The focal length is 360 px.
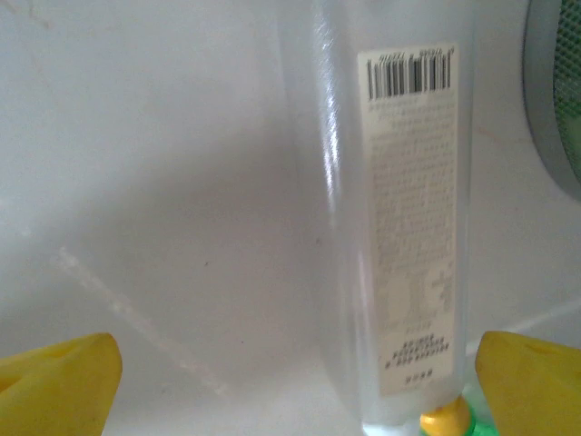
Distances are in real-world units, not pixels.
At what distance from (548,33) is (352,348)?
170mm

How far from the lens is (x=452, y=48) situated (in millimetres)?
104

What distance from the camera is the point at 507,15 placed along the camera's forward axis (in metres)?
0.168

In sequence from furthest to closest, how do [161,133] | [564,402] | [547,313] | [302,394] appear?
[547,313] → [302,394] → [161,133] → [564,402]

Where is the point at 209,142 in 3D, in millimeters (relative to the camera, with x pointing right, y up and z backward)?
(-35, 32, -151)

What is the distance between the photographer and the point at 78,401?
0.257 ft

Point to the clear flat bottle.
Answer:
(399, 227)

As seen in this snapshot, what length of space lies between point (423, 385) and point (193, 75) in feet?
0.506

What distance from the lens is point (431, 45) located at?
10.2 centimetres

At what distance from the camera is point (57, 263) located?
0.490 ft

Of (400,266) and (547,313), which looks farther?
(547,313)

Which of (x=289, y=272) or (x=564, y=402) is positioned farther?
(x=289, y=272)

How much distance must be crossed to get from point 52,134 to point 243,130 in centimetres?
7.4

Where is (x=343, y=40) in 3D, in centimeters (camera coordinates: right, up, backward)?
(1.5, 4.9, -9.9)

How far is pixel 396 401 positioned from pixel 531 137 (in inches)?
6.08

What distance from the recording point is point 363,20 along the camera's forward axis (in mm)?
96

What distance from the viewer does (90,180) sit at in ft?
0.471

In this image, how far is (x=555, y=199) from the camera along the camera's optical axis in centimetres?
20.8
